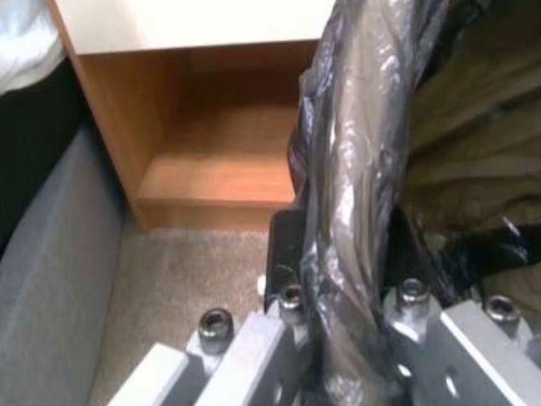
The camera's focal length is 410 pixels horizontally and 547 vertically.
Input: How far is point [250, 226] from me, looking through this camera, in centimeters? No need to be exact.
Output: Estimated at 72 cm.
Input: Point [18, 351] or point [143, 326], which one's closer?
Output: Point [18, 351] sits closer.
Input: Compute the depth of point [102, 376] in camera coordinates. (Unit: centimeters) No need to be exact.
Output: Roughly 60 cm from the viewpoint.
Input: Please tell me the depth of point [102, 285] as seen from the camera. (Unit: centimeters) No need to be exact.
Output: Somewhere near 64 cm.
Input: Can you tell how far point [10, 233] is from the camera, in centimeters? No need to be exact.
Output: The camera is 50 cm from point [10, 233].
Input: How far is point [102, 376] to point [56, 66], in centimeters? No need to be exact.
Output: Best guess: 32 cm.
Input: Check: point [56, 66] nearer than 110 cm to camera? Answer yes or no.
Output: Yes.
